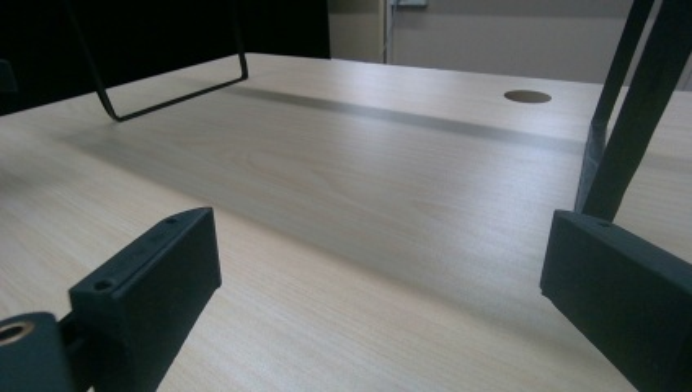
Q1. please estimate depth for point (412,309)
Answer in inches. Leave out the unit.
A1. 4.1

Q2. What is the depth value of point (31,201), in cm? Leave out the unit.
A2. 17.0

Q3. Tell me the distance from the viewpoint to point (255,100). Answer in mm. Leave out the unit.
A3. 282

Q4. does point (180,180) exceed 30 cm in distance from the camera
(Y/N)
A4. N

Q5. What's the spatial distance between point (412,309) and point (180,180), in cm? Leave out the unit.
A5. 13.4

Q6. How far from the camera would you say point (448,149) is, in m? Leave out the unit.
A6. 0.192

